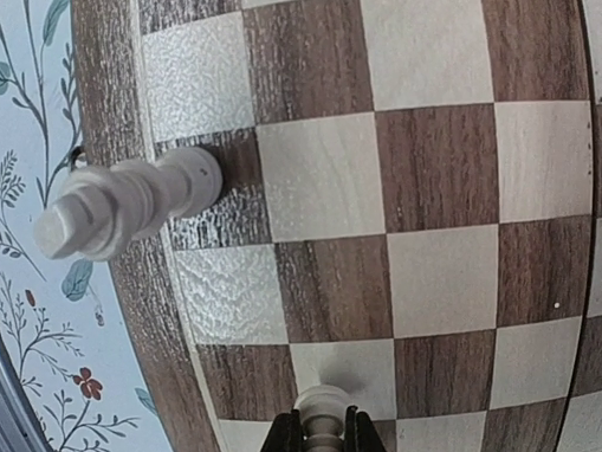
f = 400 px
Depth check: is the spot at pixel (571,38) in front of the spot at pixel (218,330) from the camera's point of view?
a) No
b) Yes
b)
Estimate, in the real 3D scene, the distance from the spot at pixel (564,411) to the spot at pixel (218,330).
a) 204 mm
b) 67 mm
c) 357 mm
d) 117 mm
d)
Is the spot at pixel (183,337) more distant from the camera than 60 mm?
a) Yes
b) No
a)
The spot at pixel (484,13) and the spot at pixel (472,339): distance?
a) 411 mm
b) 189 mm
c) 87 mm
c)
Quick check: how far is the spot at pixel (473,241) from the spot at pixel (183,337)?
a) 89 mm
b) 46 mm
a)
Determine whether the spot at pixel (484,13) is positioned farther from the camera than the spot at pixel (564,411).
a) No
b) Yes
a)
The spot at pixel (472,339) is how far from the camera?
a) 33 mm
b) 48 mm
c) 71 mm
d) 103 mm
d)
What's the camera depth reading for the spot at pixel (473,241)?
a) 97 mm
b) 182 mm
c) 52 mm
a)
